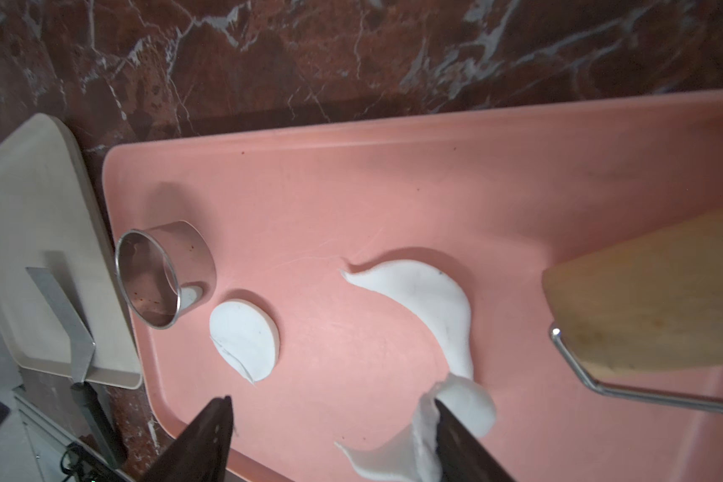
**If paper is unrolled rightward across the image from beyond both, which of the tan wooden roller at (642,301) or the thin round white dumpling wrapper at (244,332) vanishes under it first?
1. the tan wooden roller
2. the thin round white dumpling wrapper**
2

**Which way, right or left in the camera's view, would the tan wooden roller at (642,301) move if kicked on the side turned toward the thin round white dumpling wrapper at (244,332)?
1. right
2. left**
1

